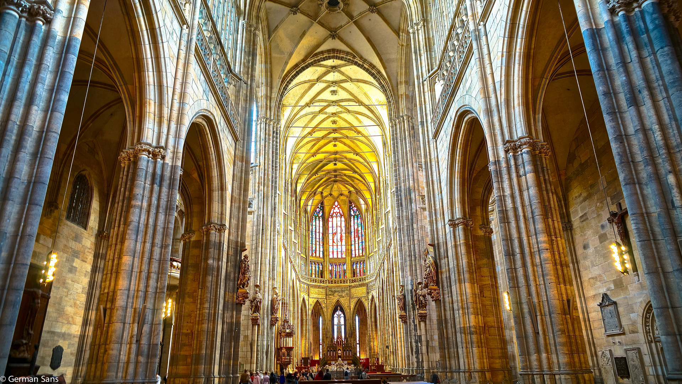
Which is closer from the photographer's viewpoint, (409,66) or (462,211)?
(462,211)

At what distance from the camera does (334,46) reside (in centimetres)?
2812

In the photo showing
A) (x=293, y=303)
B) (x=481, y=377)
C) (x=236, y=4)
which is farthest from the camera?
(x=293, y=303)

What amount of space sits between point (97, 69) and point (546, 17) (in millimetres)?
11889

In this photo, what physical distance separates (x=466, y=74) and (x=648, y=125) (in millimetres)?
7668

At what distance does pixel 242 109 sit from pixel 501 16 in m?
10.6

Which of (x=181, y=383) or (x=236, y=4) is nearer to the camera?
(x=181, y=383)

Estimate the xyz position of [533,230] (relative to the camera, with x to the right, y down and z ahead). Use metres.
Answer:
(3.88, 0.77, 8.94)

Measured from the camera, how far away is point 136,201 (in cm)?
922

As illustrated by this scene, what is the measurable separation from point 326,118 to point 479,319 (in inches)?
985

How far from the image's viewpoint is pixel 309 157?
40.6 m

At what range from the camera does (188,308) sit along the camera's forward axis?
1401 cm

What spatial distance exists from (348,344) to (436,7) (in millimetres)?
37798

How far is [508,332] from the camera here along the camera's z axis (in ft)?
58.7

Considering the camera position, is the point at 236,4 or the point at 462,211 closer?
the point at 462,211

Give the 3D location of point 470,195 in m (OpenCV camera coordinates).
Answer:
(4.54, 0.12, 15.59)

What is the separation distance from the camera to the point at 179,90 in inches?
424

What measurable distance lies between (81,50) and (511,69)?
10.6 m

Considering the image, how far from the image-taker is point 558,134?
15.0 m

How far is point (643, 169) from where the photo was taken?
5.62 m

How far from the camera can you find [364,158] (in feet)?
135

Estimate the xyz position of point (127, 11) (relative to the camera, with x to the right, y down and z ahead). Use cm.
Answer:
(-462, -391, 962)

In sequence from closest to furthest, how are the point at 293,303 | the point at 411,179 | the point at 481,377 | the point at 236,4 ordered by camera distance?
the point at 481,377, the point at 236,4, the point at 411,179, the point at 293,303
